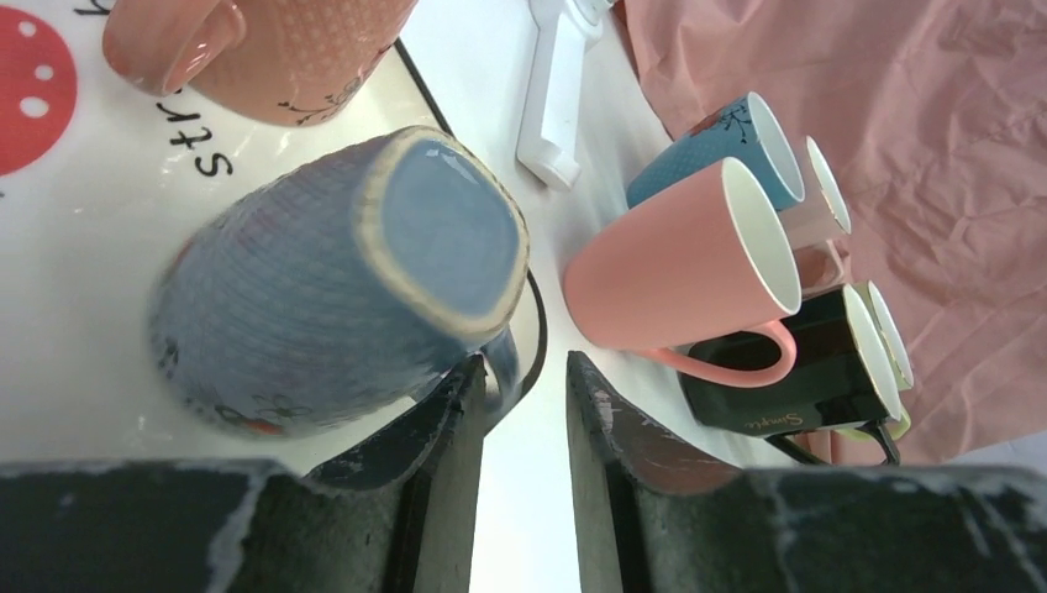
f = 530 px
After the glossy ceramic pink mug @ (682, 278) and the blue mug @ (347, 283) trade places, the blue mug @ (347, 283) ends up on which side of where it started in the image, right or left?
Right
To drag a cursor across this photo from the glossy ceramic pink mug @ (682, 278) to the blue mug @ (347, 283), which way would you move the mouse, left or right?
Left
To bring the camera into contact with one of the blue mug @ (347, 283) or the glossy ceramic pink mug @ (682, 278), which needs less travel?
The blue mug
